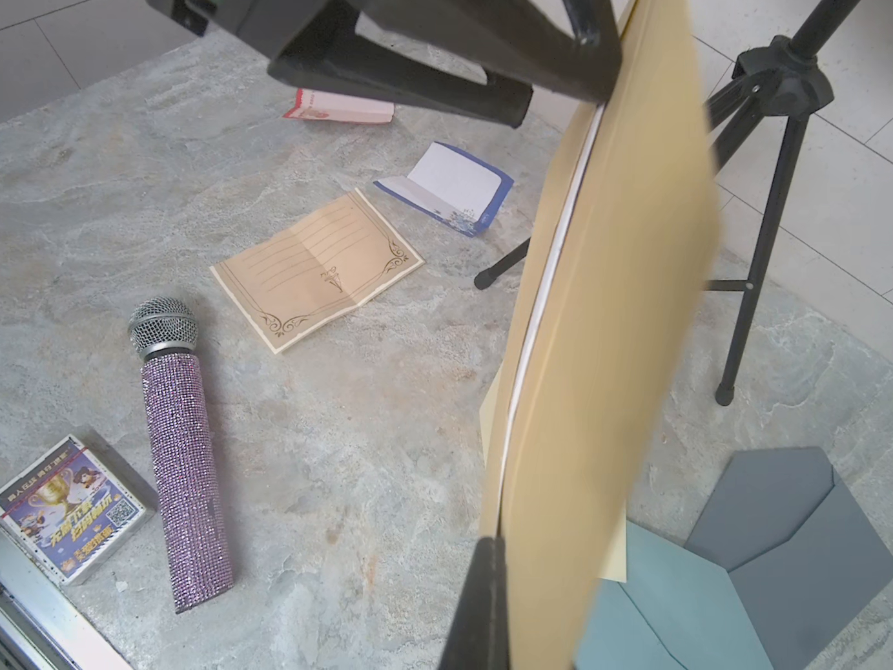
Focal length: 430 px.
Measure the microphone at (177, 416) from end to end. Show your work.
Actual span ≈ 23.4 cm
Endpoints: (157, 297), (208, 599)
Span in the image = √((208 − 157)² + (599 − 297)²) = 306 px
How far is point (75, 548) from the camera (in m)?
0.32
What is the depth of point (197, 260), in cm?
45.6
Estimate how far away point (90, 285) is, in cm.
42.2
